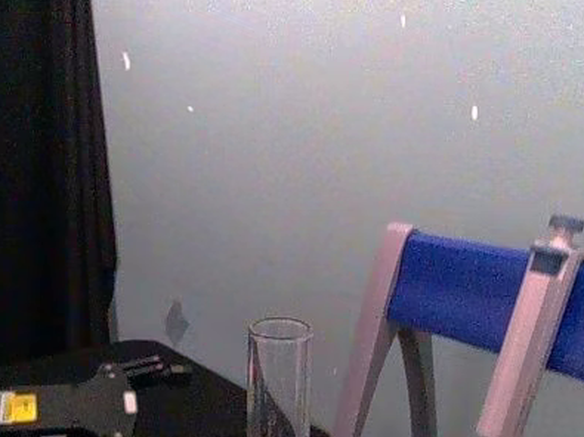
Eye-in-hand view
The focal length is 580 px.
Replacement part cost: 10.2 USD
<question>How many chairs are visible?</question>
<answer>One</answer>
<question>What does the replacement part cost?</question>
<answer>10.2 USD</answer>
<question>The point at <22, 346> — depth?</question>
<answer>Approx. 98.9 cm.</answer>
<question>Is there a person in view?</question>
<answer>No, there is no person in view.</answer>
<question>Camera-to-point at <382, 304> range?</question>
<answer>Approx. 43.5 cm.</answer>
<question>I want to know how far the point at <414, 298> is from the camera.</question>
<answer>Approx. 42.5 cm.</answer>
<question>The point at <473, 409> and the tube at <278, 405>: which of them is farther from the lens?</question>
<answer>The point at <473, 409>.</answer>
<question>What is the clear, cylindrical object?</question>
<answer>A glass tube or vessel</answer>
